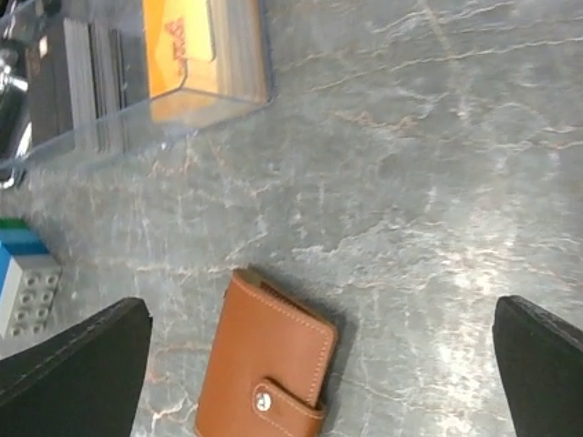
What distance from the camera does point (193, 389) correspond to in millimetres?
375

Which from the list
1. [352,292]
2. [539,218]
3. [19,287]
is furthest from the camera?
[19,287]

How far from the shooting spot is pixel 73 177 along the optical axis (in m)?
0.462

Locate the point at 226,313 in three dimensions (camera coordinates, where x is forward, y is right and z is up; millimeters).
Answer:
(333, -35, -53)

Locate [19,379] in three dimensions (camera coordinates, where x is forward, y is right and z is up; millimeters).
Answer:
(93, -42, -25)

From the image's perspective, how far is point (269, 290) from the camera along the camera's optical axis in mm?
323

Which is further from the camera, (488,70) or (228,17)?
(228,17)

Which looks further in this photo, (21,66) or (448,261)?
(21,66)

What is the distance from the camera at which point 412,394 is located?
27.4 cm

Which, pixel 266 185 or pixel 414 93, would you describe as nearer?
pixel 414 93

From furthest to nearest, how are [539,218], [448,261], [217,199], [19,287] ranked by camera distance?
[19,287]
[217,199]
[448,261]
[539,218]

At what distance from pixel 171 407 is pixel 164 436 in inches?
0.87

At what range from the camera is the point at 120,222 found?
423 mm

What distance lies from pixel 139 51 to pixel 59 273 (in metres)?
0.189

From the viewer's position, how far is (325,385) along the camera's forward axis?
0.307m

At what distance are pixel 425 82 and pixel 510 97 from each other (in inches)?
1.64

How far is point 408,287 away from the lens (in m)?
0.276

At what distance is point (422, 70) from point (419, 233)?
0.074 m

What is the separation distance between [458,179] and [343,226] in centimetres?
6.5

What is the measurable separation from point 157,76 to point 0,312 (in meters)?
0.250

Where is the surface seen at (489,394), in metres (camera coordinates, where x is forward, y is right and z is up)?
(0.250, 0.086, -0.076)

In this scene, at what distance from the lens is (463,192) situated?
0.259 m

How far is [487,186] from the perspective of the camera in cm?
25.1
